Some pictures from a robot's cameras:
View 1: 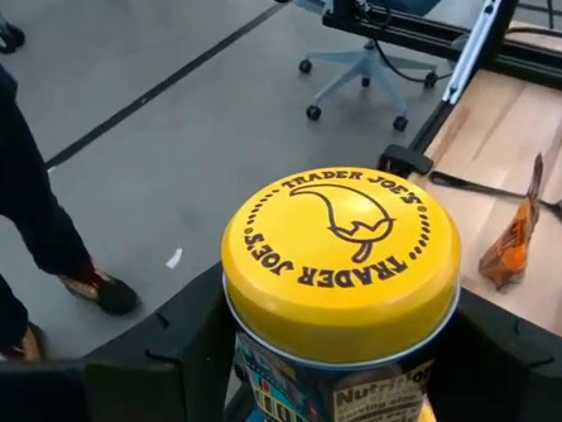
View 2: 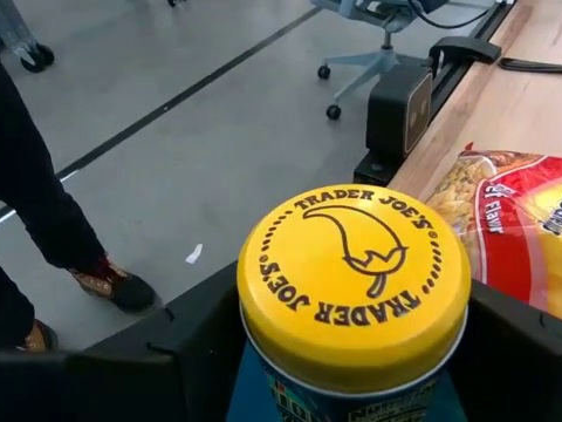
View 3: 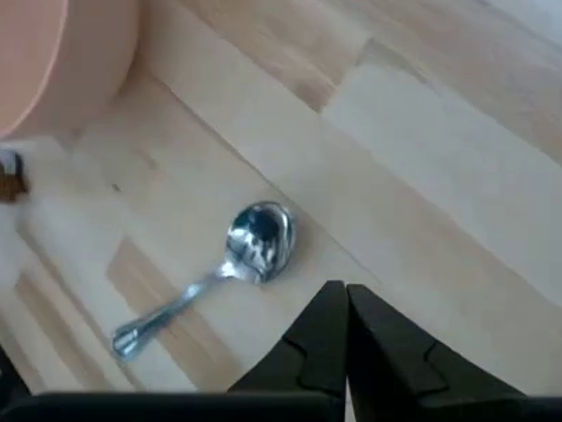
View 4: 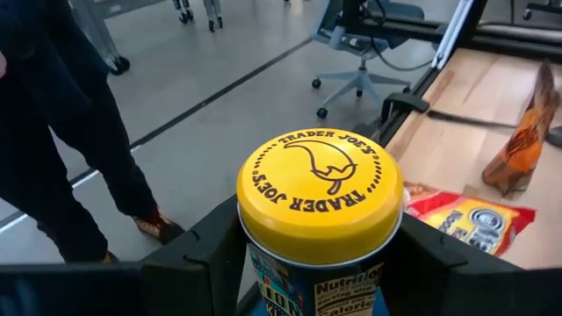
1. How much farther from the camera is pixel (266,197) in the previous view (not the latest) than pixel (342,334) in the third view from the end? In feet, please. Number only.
0.6
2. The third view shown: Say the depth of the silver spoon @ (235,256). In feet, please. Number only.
0.8
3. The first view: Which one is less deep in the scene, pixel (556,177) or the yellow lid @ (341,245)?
yellow lid @ (341,245)
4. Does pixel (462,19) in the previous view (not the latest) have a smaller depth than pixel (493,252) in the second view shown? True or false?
False
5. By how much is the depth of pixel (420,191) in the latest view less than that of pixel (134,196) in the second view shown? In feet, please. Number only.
4.1
